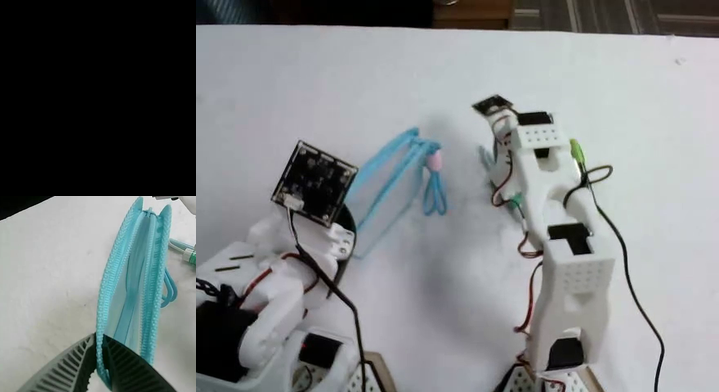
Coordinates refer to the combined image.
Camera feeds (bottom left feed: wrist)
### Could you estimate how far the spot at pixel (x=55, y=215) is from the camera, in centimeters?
I'd estimate 36.2 centimeters.

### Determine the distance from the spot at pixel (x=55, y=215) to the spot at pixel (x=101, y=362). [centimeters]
I'd say 30.8 centimeters.

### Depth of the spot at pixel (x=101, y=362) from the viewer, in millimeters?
The camera is 114 millimeters from the spot at pixel (x=101, y=362).

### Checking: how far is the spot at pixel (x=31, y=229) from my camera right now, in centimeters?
Estimated at 36.4 centimeters.

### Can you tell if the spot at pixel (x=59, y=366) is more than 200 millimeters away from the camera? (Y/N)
N

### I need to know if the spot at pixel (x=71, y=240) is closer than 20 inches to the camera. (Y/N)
Y

